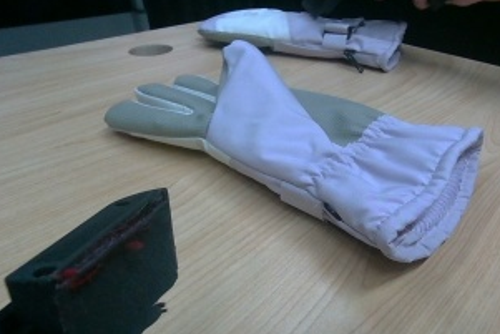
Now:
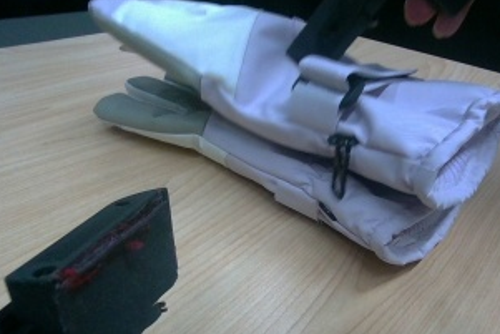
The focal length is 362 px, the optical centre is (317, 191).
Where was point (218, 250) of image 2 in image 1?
[225, 248]
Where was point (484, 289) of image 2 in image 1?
[491, 286]
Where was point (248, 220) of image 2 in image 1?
[255, 219]
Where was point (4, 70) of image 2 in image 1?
[18, 76]
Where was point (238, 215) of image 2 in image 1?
[245, 214]
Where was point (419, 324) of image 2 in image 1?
[425, 321]
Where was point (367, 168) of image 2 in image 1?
moved
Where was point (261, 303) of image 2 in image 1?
[268, 300]
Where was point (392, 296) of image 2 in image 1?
[399, 293]
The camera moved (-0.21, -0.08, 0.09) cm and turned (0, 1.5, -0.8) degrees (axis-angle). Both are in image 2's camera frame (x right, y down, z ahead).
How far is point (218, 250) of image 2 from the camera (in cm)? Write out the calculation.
Match in image 1: (225, 248)
Lens distortion: small
Without the rotation = (225, 248) rotated by (0, -1.5, 0.8) degrees = (214, 247)
Shift in x = 214 - 218 = -4 px, too small to triangulate
Estimated depth ≈ 17.4 cm
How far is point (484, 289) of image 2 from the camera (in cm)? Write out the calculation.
Match in image 1: (491, 286)
Lens distortion: small
Without the rotation = (491, 286) rotated by (0, -1.5, 0.8) degrees = (478, 287)
Shift in x = 478 - 484 = -6 px, too small to triangulate
Estimated depth ≈ 16.5 cm
